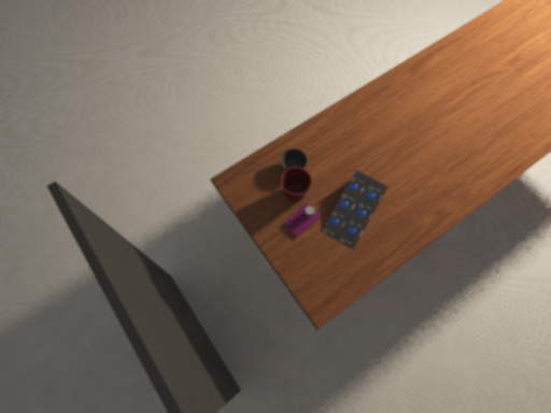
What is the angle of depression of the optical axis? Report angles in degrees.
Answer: ~68°
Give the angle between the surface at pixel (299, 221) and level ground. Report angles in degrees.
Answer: ~1°
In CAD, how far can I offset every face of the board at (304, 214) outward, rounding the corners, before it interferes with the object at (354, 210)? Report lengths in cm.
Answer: ~2.6 centimetres
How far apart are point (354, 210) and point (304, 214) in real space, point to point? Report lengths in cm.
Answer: ~15.1 centimetres
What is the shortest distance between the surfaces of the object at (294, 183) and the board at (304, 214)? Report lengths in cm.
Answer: ~1.8 centimetres
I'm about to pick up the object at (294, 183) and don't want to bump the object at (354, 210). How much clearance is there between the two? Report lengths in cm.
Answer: ~9.6 centimetres
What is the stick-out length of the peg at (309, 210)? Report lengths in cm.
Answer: ~2.8 centimetres
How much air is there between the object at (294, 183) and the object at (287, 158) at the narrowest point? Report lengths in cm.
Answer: ~1.4 centimetres
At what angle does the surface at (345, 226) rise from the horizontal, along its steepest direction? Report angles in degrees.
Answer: ~16°
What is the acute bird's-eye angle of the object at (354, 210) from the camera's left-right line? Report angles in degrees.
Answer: ~59°
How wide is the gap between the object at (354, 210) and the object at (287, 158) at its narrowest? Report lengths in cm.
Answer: ~14.1 centimetres
